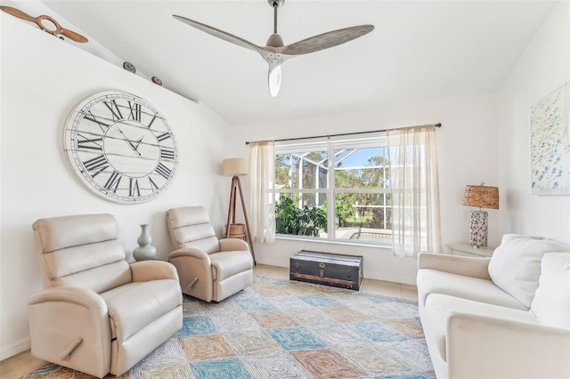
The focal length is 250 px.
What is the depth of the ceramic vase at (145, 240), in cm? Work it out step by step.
Edge pixels: (144, 223), (144, 260)
True size ≈ 38.0 cm
Apparent size = 260 - 223 = 37 px
Depth = focal length × true size / apparent size = 250 × 38.0 / 37 = 256.8 cm
